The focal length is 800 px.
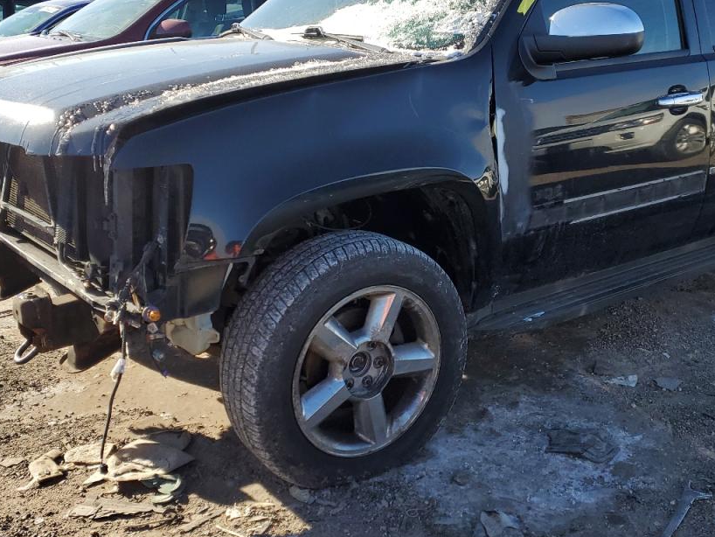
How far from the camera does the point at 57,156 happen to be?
2.38 m

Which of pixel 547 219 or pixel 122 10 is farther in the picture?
pixel 122 10

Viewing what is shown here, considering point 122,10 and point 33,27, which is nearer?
point 122,10

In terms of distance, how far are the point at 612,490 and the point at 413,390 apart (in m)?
0.79

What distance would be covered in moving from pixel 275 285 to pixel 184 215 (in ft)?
1.27

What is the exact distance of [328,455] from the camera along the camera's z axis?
2797 millimetres

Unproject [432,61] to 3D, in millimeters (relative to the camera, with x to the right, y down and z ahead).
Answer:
(266, -738, 2816)

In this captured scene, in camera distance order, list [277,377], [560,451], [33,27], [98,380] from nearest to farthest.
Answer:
[277,377] < [560,451] < [98,380] < [33,27]

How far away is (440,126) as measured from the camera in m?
2.78

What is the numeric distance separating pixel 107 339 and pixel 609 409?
2034 mm

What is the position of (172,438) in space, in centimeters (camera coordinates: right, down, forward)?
(-71, 66, 326)

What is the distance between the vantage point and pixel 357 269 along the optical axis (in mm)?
2636

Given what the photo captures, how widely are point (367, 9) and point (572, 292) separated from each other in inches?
59.2

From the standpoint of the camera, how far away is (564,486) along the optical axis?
2.89 meters

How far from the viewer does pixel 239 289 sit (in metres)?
2.84

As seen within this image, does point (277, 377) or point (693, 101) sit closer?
point (277, 377)

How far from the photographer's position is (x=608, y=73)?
10.4 ft

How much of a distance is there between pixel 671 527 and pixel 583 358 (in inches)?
51.3

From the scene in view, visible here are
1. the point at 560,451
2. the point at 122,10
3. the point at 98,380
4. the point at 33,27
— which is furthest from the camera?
the point at 33,27

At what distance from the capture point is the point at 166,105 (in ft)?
7.69

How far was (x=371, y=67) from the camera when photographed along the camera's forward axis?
269 centimetres

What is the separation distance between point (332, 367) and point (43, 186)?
1192 mm

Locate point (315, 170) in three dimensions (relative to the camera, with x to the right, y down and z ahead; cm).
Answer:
(-13, -31, 253)
